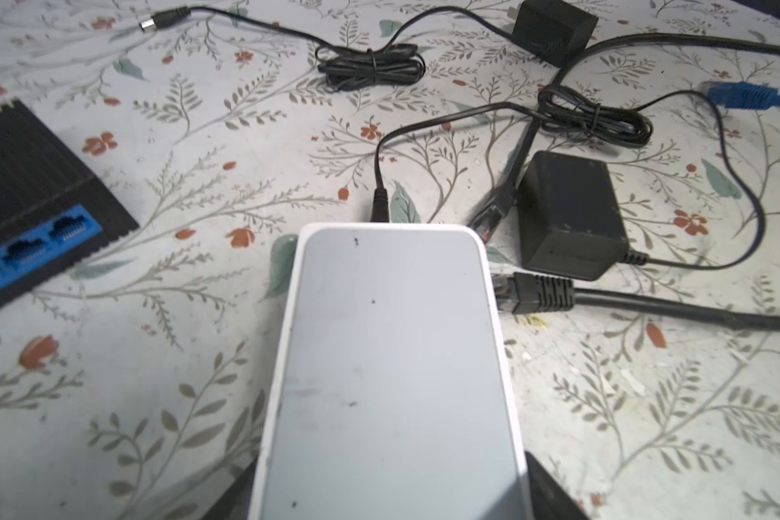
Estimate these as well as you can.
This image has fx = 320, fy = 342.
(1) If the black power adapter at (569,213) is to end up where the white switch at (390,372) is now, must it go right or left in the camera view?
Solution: Left
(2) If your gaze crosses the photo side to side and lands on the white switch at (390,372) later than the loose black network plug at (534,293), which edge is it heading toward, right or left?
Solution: Left
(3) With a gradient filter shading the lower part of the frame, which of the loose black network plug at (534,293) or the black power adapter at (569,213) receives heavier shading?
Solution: The loose black network plug
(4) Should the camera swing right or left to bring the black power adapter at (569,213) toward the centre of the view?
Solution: Right
